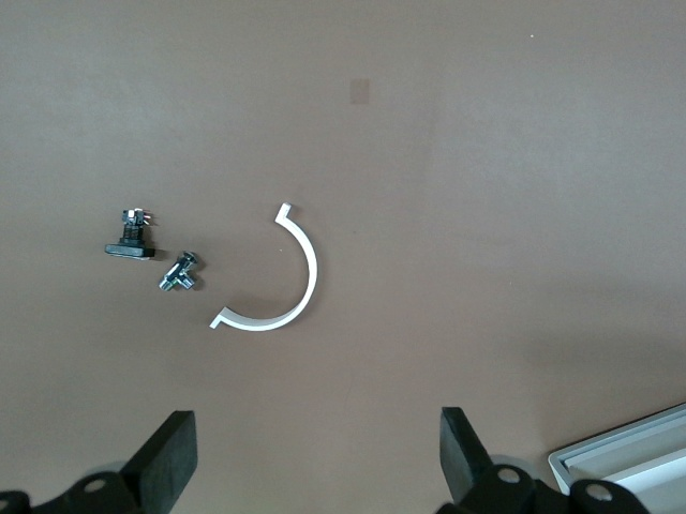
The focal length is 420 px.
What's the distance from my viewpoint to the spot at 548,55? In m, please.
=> The depth is 0.497 m.
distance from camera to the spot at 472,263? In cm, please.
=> Maybe 54.6 cm.
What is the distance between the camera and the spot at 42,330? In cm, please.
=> About 58.5 cm.
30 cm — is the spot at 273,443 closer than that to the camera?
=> no
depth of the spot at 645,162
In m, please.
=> Close to 0.515 m.
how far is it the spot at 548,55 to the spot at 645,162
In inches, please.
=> Around 7.2 in.
